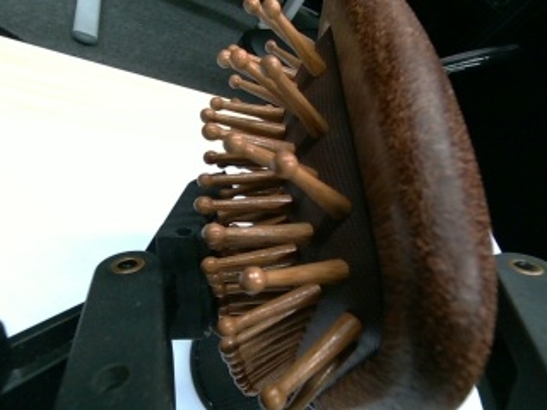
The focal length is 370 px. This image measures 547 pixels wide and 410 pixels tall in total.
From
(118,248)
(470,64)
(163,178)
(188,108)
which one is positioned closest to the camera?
(118,248)

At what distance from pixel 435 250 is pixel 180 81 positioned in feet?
4.575

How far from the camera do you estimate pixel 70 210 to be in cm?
23.2

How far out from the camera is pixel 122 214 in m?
0.248

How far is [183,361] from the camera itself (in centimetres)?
22.2

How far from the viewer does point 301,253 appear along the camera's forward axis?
8.1 centimetres

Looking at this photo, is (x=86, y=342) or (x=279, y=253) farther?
(x=279, y=253)

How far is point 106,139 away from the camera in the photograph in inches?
10.76

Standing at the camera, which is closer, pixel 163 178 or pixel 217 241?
pixel 217 241

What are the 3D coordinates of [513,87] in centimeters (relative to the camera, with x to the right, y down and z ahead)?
(73.3, -35.7, 110.6)

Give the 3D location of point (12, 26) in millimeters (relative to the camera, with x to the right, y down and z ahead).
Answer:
(-752, -516, 1080)

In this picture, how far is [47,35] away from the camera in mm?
1127

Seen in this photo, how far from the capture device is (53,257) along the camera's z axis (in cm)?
21.4

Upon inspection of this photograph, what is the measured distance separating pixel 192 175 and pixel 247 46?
0.671m

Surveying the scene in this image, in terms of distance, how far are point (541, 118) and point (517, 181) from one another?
0.623 ft

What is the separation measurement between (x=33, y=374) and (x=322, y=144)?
69 mm

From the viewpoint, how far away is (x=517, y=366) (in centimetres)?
6.2
